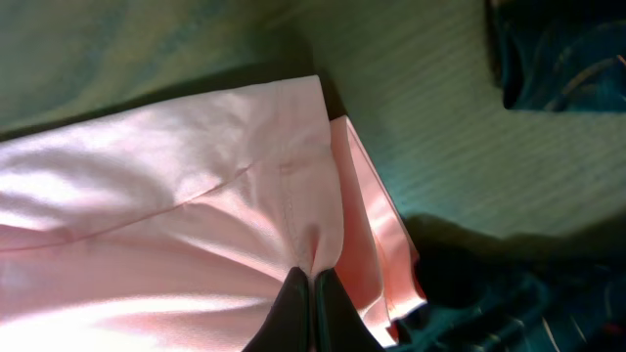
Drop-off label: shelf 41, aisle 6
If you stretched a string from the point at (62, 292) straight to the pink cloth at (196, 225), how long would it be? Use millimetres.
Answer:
91 mm.
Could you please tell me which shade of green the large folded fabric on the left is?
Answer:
Pink
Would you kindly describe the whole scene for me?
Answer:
A large piece of folded pink fabric lies on a flat, greenish-brown surface, with the black fingertips of a gripper at its lower edge. Dark patterned material is visible at the upper right and lower right.
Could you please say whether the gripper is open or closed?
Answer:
Closed, fingertips together
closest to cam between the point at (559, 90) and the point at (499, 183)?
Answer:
The point at (559, 90).
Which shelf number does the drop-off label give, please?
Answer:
The label gives shelf 41.
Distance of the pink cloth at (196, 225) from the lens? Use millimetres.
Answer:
160 mm.
